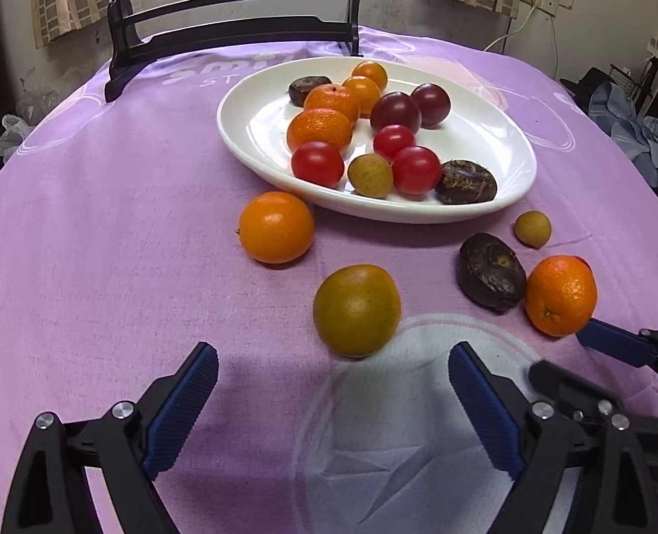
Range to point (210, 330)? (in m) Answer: 0.141 metres
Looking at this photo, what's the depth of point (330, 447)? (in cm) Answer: 11.5 centimetres
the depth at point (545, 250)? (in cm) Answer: 18.5 centimetres
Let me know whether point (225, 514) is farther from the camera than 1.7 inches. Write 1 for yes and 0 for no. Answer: 1
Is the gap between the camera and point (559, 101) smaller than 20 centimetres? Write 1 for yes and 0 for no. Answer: 0
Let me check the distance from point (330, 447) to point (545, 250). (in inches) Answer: 7.6 inches
